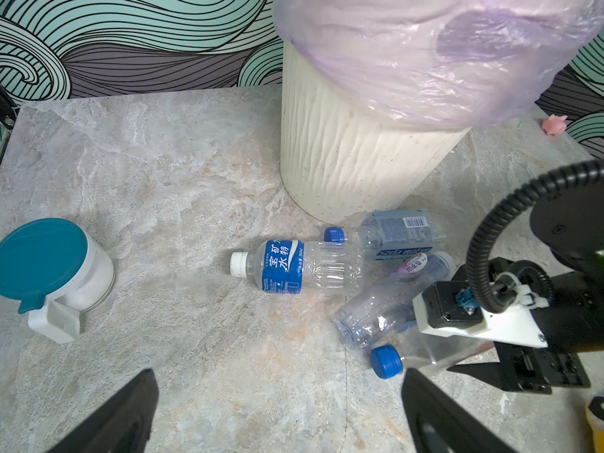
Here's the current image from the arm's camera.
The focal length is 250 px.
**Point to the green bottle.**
I can't tell, because I don't see any green bottle.

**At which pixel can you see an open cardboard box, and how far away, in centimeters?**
There isn't an open cardboard box in this view.

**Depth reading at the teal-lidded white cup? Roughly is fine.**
Somewhere near 23 cm.

